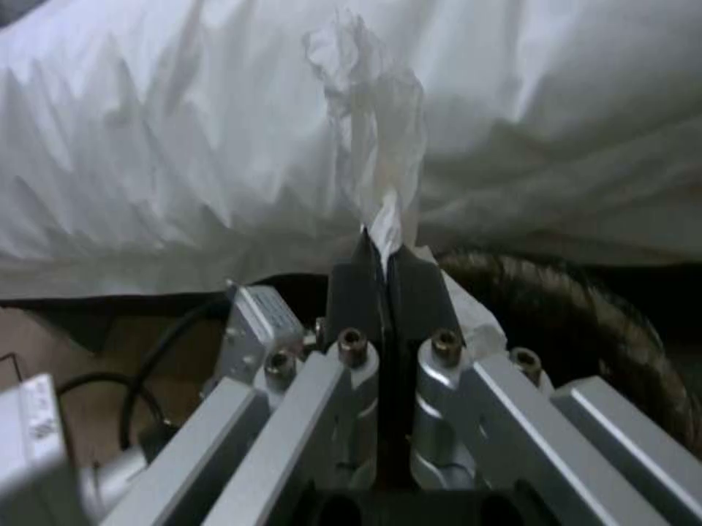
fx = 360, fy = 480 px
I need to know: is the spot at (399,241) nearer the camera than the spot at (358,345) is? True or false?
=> False.
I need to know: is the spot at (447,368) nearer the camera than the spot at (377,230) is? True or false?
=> True.
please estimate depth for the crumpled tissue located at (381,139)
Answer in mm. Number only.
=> 128
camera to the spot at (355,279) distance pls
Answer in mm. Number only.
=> 118
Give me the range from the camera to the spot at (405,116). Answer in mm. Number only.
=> 130
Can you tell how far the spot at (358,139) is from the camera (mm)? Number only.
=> 126
